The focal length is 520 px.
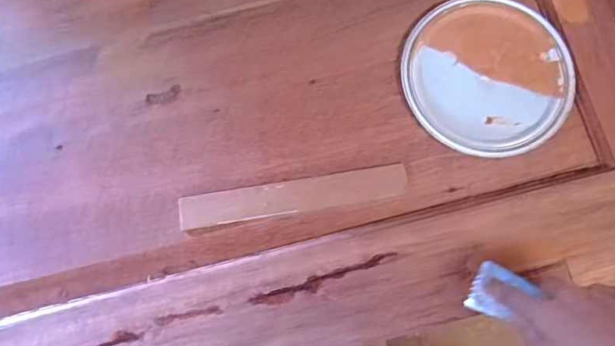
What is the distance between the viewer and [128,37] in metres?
0.569

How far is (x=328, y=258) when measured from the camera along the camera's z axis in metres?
0.517

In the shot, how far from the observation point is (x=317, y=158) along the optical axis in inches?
21.26

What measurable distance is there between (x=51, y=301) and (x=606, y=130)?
1.943 feet

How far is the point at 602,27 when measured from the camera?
0.551 meters

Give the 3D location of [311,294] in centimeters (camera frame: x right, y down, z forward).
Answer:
(0.4, 11.7, 51.2)

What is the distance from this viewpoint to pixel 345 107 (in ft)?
1.817

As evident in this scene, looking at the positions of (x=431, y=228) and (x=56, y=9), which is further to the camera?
(x=56, y=9)

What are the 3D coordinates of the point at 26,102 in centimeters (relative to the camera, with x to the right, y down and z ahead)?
(-30.8, -7.8, 56.9)

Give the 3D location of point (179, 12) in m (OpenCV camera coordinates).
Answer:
(-0.143, -0.180, 0.573)

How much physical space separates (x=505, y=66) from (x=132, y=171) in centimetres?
41.4

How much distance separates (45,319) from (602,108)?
0.601 m

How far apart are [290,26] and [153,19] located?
153 millimetres

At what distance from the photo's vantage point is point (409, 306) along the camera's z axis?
510 mm

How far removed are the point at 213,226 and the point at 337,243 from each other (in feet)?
0.423

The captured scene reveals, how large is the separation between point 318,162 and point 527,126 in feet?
0.724

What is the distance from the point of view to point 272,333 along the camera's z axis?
50.8 centimetres

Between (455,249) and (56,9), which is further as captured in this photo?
(56,9)

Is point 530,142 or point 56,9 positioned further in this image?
point 56,9

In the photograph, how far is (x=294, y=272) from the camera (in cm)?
51.5

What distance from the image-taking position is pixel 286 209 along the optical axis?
1.751 feet
